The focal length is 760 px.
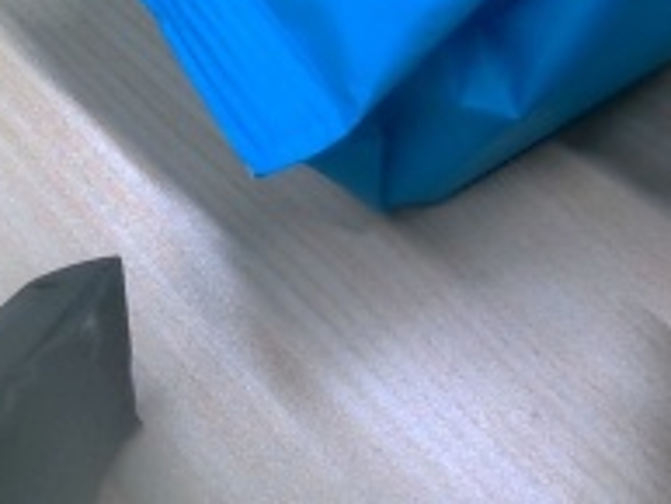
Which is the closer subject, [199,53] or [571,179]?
[199,53]

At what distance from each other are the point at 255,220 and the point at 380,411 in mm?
36

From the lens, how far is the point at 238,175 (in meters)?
0.123

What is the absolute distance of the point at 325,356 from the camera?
0.352 feet

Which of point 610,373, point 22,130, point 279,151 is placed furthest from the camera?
point 22,130

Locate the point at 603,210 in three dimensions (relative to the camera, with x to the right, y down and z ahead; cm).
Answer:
(4.2, -0.7, 11.7)

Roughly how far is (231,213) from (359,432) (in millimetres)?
40

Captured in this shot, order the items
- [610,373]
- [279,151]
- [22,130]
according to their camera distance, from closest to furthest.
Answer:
[279,151] → [610,373] → [22,130]

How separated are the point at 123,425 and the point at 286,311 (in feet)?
0.090

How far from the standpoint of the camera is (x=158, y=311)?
0.111m

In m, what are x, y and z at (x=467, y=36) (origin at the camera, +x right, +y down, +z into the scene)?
(0.016, -0.026, 0.090)

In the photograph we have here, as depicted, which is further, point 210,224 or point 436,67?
point 210,224

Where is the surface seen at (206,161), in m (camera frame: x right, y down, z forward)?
(-0.021, -0.015, 0.124)

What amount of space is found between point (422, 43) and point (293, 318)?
0.046m

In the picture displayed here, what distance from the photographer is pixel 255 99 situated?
8.8 cm

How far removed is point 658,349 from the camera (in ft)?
0.348

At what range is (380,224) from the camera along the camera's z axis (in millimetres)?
117

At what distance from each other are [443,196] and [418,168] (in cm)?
1.1

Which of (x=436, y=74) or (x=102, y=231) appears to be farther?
(x=102, y=231)

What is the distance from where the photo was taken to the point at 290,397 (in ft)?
0.343

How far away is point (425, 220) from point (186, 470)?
0.167ft

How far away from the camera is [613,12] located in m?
0.091

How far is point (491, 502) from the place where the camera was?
0.317ft
